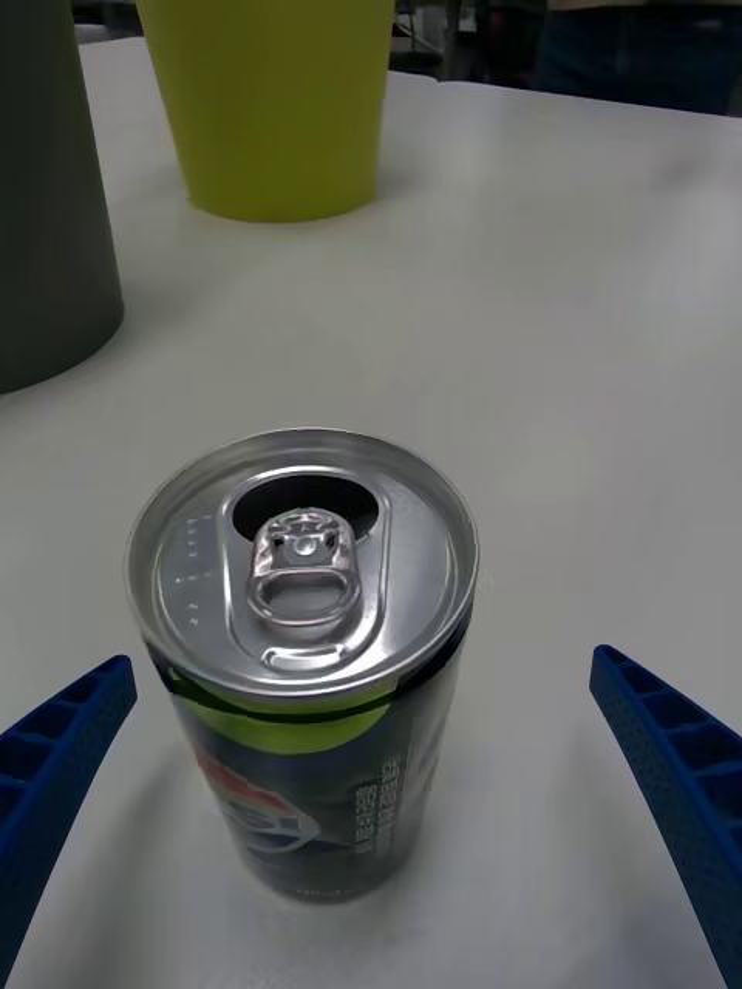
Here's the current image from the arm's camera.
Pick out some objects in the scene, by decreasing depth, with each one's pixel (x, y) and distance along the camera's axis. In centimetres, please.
- yellow-green cup: [274, 107]; 40.1 cm
- dark gray cup: [61, 297]; 29.2 cm
- opened soda can: [302, 600]; 8.8 cm

